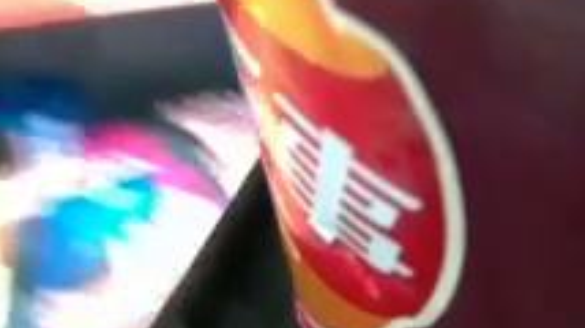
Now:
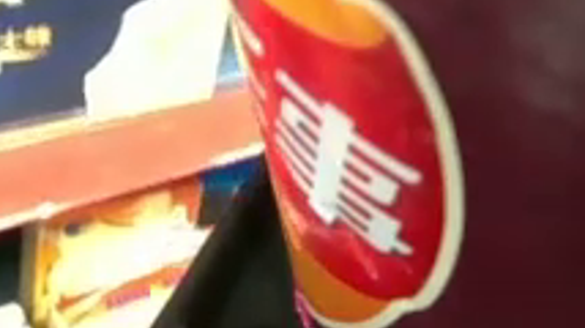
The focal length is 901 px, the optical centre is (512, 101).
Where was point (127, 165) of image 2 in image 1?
out of view
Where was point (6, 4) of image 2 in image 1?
out of view
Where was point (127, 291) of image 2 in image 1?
out of view
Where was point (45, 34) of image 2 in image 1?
out of view
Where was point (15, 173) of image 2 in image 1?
out of view
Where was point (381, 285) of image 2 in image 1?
on the gripper
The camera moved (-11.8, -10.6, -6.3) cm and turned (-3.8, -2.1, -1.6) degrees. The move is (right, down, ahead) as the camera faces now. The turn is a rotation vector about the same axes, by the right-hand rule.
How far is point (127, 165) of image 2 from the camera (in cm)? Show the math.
In image 1: out of view, so can't triangulate
Depth ≈ 45.8 cm
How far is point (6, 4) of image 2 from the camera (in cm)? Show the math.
In image 1: out of view, so can't triangulate
Depth ≈ 37.8 cm
